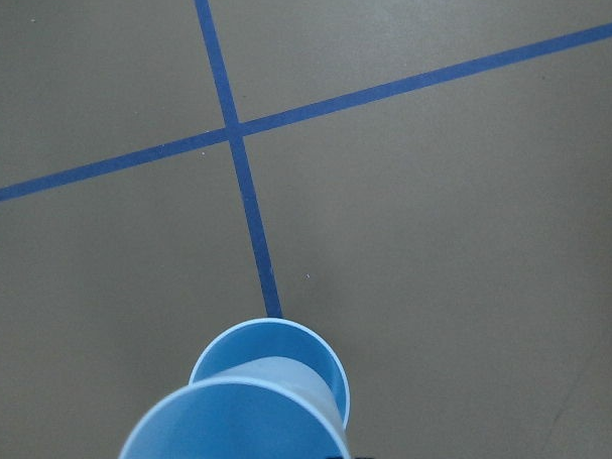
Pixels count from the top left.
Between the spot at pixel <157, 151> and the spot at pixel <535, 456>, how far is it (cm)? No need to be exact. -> Approximately 32 cm.
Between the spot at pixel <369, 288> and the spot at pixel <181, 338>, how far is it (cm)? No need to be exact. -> Approximately 13 cm.
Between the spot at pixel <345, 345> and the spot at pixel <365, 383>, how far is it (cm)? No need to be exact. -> Approximately 3 cm.
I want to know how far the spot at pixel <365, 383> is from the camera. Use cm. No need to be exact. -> It's roughly 30 cm from the lens.
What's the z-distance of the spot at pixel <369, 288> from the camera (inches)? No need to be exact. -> I'd estimate 12 in.
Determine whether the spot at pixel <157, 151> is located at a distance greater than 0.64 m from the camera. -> Nope
